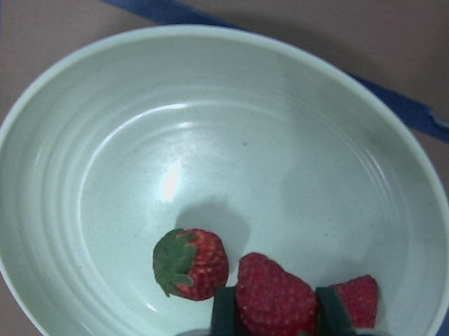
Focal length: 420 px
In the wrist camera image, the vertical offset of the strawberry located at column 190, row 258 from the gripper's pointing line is 1.7 centimeters up.
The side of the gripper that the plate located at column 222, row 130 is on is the left.
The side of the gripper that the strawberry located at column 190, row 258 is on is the left.
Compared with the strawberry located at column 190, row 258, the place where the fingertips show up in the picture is lower.
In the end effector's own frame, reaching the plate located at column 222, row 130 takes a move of 2.1 centimeters left, 6.7 centimeters up and 1.9 centimeters forward.
